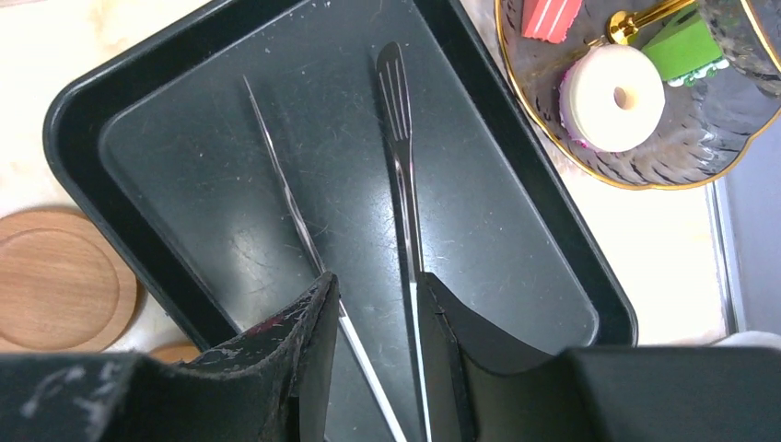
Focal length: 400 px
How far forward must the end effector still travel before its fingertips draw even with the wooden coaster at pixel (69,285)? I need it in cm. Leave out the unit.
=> 4.0
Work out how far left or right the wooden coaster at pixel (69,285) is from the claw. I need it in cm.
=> left: 18.2
